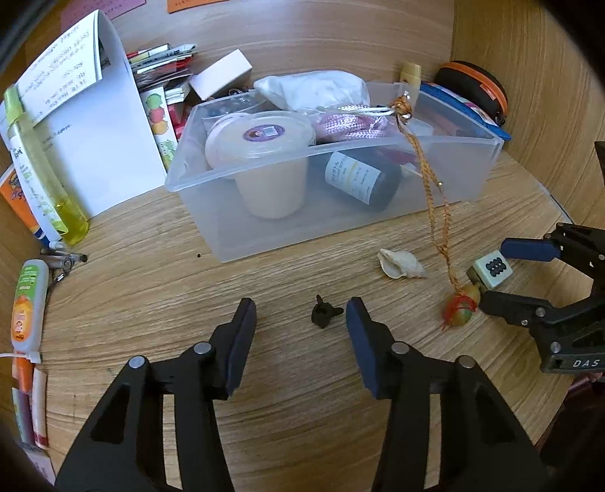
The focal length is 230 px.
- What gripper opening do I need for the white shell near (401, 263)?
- 18 mm
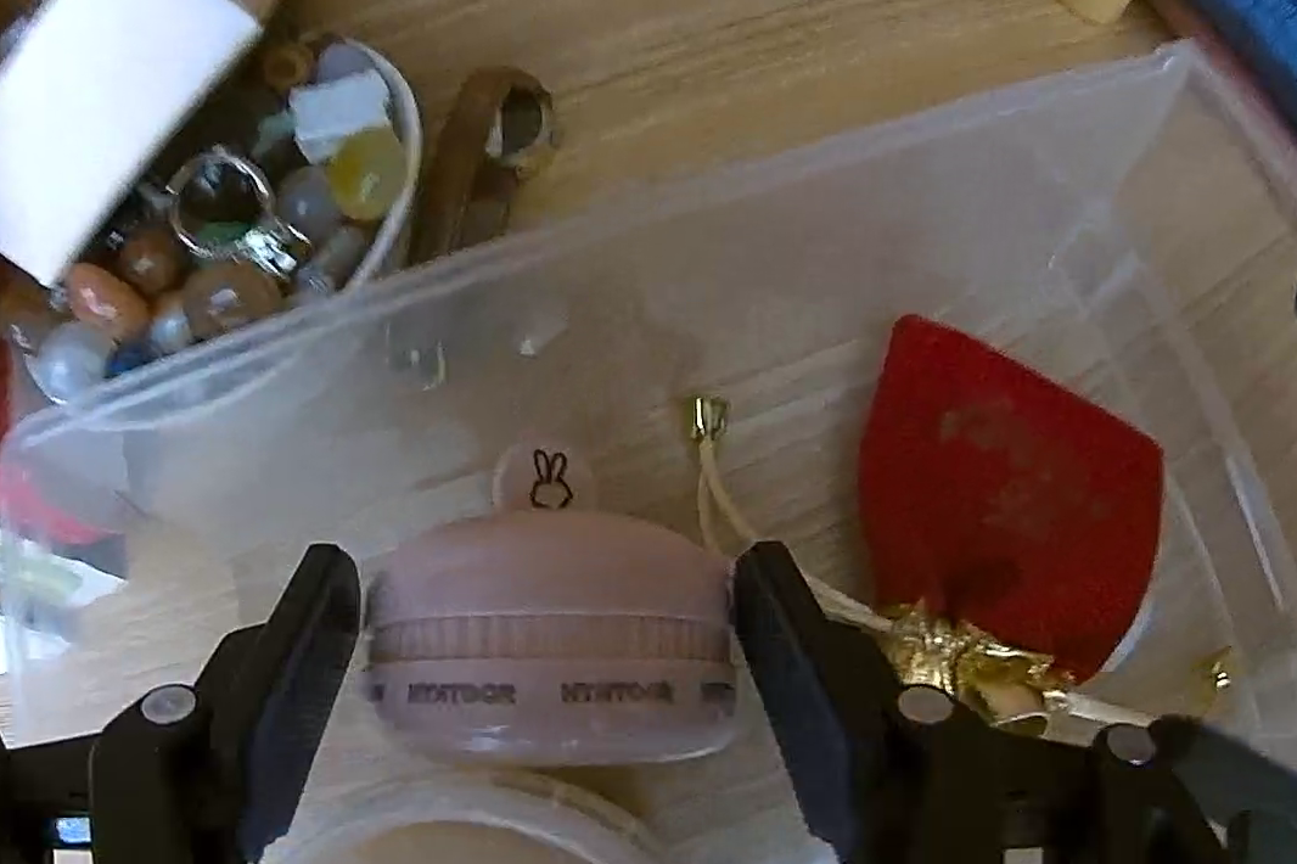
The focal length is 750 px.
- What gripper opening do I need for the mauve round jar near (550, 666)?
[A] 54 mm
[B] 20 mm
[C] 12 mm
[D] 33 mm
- A
